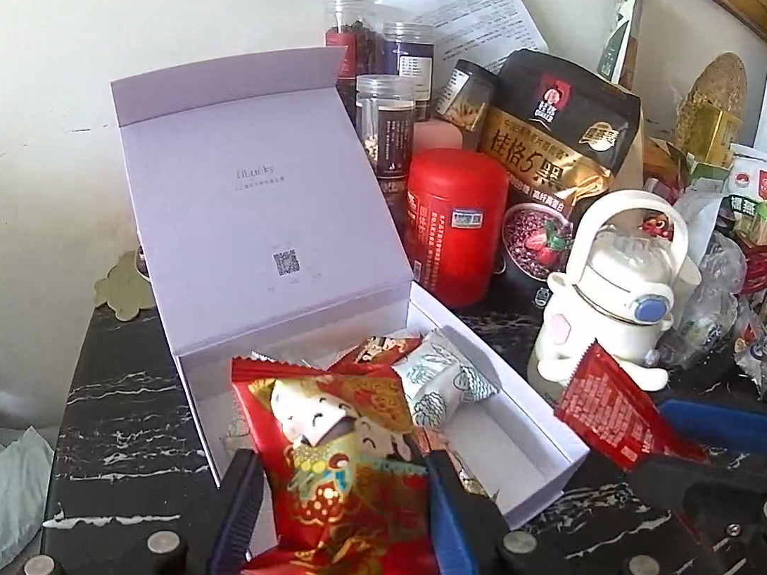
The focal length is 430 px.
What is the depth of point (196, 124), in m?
0.35
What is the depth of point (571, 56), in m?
0.49
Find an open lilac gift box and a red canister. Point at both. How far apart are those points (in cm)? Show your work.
Open lilac gift box: pixel (538, 455), depth ≈ 30.0 cm
Red canister: pixel (454, 222), depth ≈ 38.5 cm
Difference across the image ≈ 20.4 cm
Depth difference = 38.5 − 30.0 = 8.5 cm
Distance = √(difference across the image² + depth difference²) = √(20.4² + 8.5²) = 22.1 cm
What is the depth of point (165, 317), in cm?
32.1
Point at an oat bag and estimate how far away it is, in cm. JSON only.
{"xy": [559, 160], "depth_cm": 36.0}
